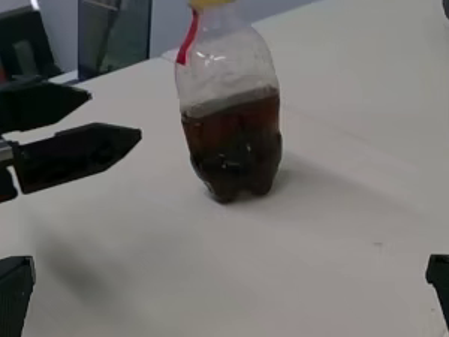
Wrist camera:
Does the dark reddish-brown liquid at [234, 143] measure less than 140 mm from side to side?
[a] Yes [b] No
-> [a] Yes
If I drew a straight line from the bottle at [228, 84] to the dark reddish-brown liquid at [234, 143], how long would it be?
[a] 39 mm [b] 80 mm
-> [a] 39 mm
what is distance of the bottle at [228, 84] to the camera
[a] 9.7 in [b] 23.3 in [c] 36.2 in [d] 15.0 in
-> [d] 15.0 in
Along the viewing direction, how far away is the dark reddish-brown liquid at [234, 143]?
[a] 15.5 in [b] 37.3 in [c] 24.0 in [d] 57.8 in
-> [a] 15.5 in
